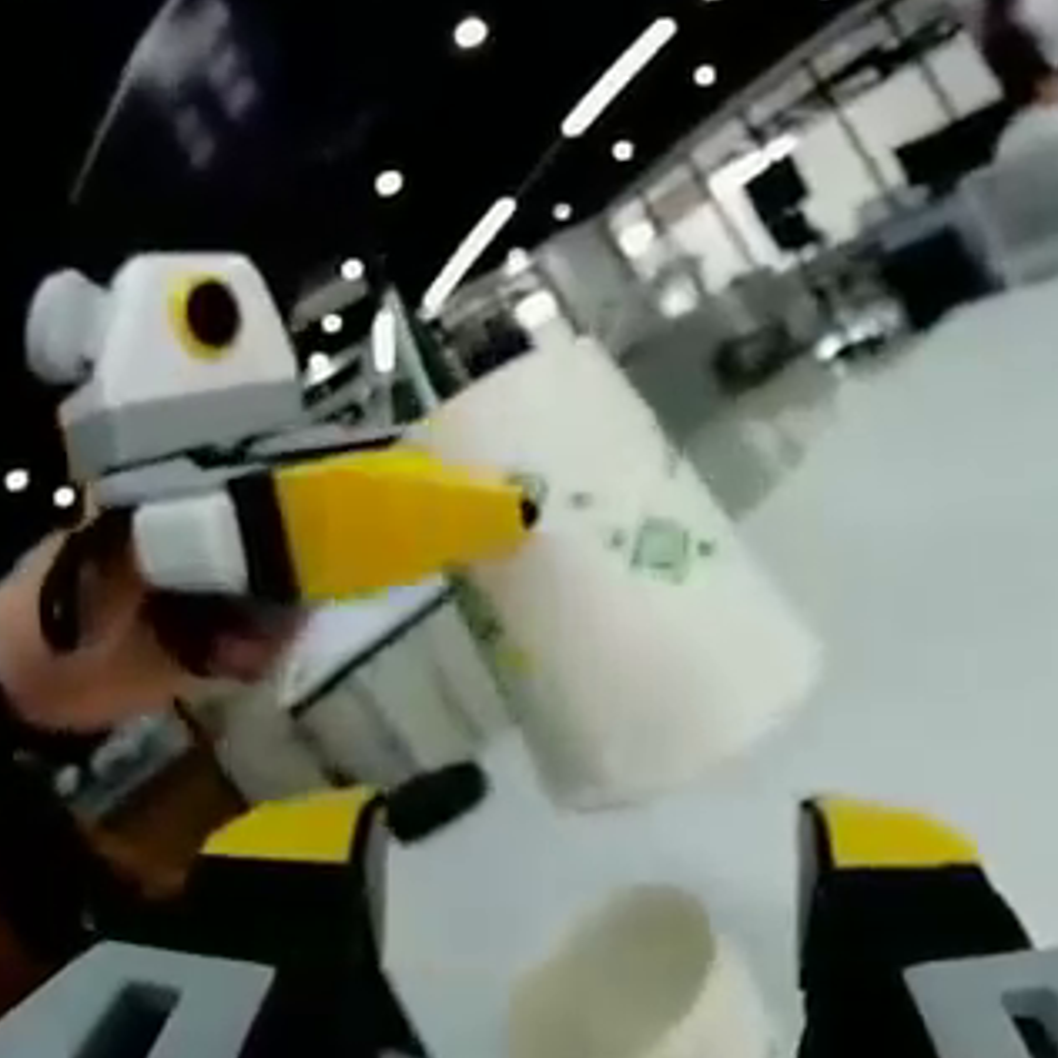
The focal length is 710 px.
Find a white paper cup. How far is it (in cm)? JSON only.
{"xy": [641, 637], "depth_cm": 12.9}
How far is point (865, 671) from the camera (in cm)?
42.3
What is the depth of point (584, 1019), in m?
0.17
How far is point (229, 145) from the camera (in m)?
0.62
